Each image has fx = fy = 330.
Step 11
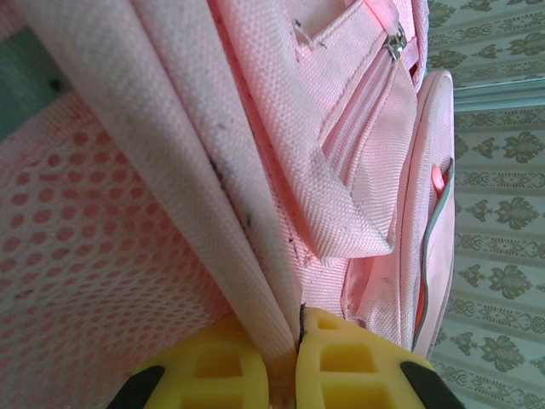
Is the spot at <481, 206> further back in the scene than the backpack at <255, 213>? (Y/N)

Y

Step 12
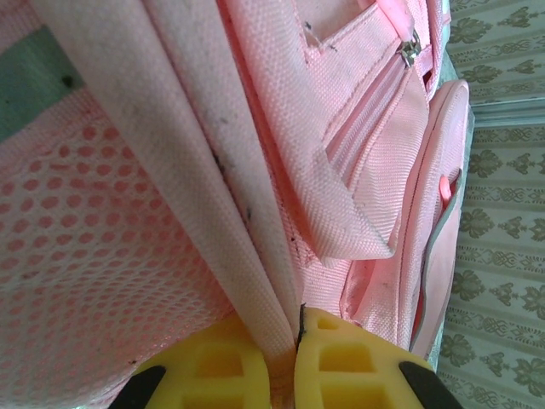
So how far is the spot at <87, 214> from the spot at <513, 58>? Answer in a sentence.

I get 0.745 meters.

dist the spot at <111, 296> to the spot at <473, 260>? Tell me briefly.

Straight line: 0.804 meters.

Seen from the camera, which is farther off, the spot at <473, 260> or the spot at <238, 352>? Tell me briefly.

Looks like the spot at <473, 260>.

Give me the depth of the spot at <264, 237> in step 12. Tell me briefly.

Around 0.072 meters.

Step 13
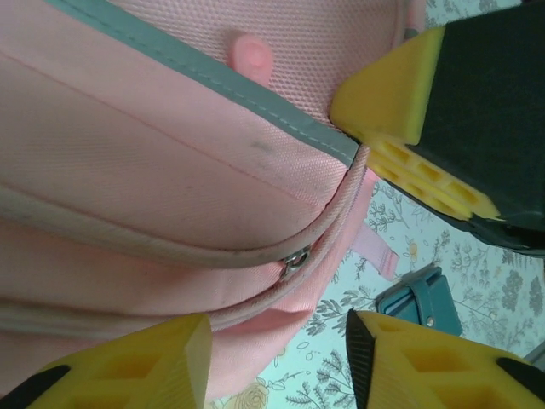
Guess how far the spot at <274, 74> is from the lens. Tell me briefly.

Roughly 0.109 meters from the viewpoint.

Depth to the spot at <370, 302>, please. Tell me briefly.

Looks like 0.295 meters.

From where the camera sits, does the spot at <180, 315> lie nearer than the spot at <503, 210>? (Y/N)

N

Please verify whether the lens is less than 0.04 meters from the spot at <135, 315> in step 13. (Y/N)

N

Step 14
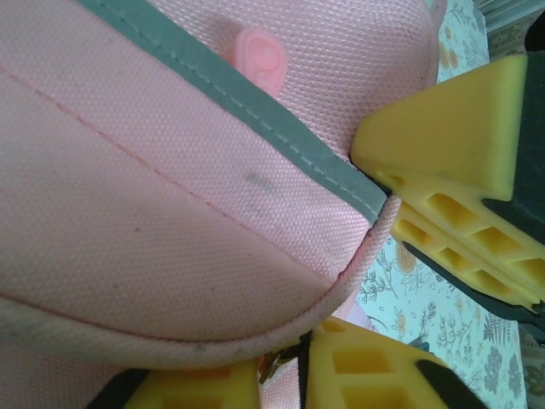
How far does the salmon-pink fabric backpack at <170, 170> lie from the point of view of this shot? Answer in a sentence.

I'd estimate 0.061 meters.

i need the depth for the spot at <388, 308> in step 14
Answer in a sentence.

It's about 0.301 meters away.

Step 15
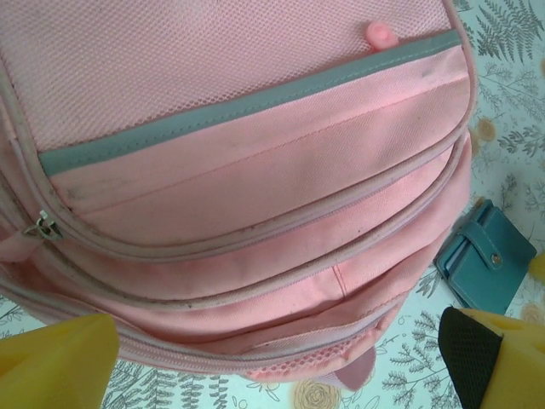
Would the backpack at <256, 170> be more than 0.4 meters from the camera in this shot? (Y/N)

N

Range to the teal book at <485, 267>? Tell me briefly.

Roughly 0.314 meters from the viewpoint.

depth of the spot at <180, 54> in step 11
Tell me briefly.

About 0.056 meters.

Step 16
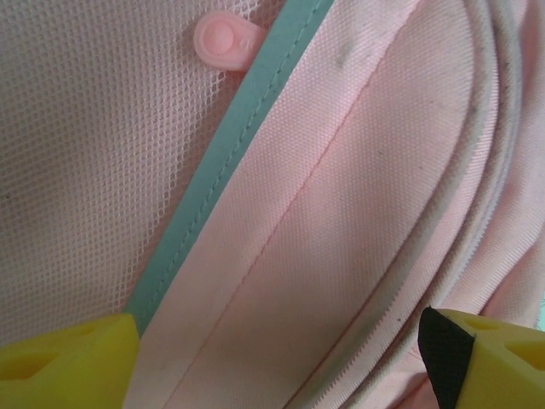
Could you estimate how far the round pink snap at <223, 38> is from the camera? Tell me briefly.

Roughly 0.084 meters.

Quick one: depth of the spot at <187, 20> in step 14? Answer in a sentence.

It's roughly 0.068 meters from the lens.

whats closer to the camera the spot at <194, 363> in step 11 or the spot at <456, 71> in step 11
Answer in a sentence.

The nearer one is the spot at <194, 363> in step 11.

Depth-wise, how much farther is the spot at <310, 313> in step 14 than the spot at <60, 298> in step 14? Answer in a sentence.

The spot at <310, 313> in step 14 is farther by 0.020 meters.

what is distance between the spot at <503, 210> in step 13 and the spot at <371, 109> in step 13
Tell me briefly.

About 0.045 meters, straight-line.

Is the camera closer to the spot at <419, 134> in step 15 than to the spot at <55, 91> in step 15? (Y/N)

N

